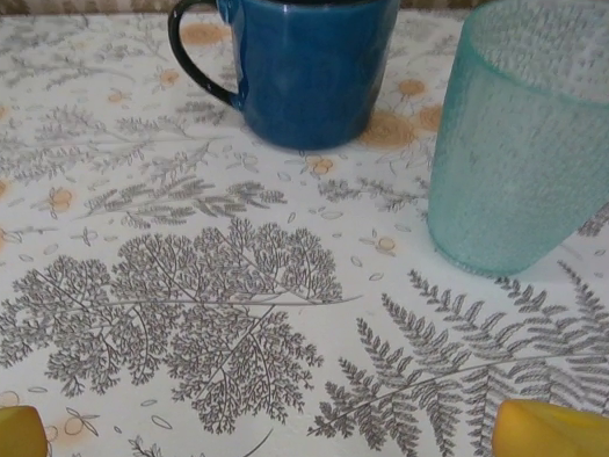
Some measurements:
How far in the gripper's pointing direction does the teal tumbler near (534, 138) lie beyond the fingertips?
Roughly 3.2 in
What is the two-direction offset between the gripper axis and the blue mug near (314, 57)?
Right by 1.0 in / up by 2.6 in
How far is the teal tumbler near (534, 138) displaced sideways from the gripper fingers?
Right by 3.5 in
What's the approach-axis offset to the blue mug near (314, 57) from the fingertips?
Roughly 6.6 in
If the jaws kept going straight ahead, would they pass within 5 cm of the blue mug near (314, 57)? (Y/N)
N
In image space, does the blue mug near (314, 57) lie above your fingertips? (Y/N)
Y
